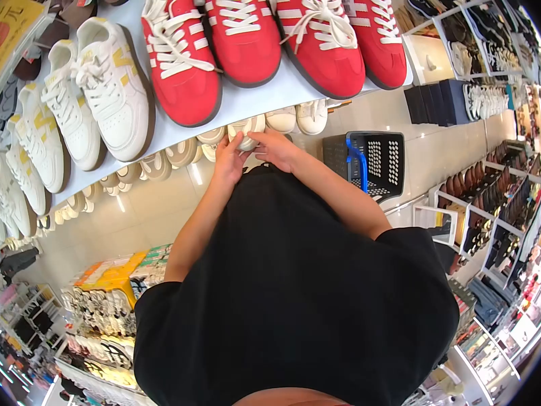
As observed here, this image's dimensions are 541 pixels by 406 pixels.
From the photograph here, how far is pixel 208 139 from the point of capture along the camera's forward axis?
526 millimetres

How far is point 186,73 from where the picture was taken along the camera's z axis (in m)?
0.187

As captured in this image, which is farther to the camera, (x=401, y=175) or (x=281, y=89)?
(x=401, y=175)

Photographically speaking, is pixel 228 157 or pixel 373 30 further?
pixel 228 157

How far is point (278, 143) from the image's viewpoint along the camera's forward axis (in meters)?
0.446

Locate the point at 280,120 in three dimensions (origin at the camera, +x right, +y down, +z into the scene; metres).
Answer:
(0.028, -0.217, 0.525)

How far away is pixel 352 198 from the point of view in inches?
15.53

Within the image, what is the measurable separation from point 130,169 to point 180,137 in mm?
393

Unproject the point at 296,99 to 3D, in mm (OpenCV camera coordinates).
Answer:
(37, -138, 255)

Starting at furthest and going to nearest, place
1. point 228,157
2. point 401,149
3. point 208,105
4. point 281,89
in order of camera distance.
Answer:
1. point 401,149
2. point 228,157
3. point 281,89
4. point 208,105

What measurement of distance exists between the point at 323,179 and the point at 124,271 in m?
1.632

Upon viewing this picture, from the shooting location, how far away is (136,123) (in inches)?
8.30

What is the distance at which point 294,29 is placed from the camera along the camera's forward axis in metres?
0.175

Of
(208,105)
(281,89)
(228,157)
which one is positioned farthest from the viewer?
(228,157)

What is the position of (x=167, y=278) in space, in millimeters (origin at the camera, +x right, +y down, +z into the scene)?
(-232, 177, 419)

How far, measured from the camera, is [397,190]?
1.098 m

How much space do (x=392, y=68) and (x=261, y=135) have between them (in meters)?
0.320

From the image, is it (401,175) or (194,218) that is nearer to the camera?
(194,218)

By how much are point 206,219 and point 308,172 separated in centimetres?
24.9

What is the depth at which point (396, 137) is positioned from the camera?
1036 millimetres

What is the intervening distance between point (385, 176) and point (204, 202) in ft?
3.873

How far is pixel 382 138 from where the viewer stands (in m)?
1.167

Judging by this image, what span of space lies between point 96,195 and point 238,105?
2.141 feet
